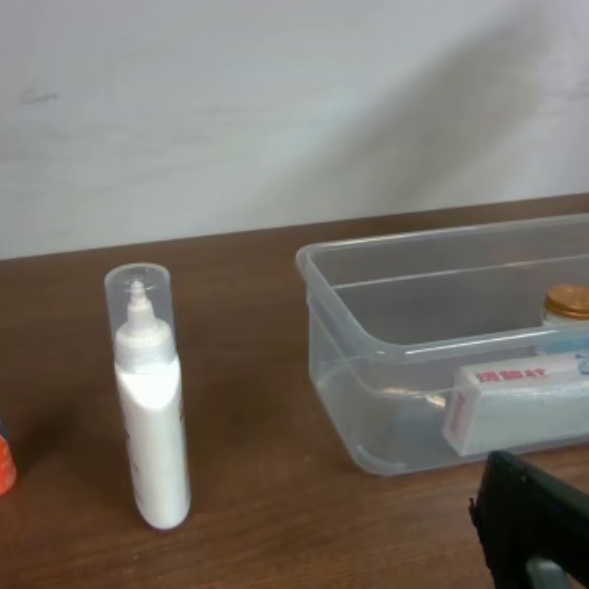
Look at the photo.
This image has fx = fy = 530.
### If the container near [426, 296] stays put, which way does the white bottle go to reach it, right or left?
right

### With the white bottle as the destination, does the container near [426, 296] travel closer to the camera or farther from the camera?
closer

